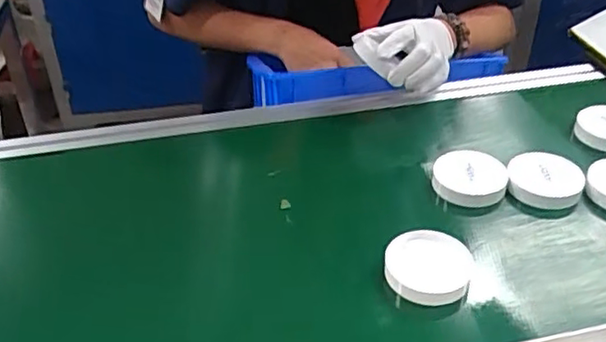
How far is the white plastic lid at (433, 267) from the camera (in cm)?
56.2
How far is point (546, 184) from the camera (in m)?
0.650
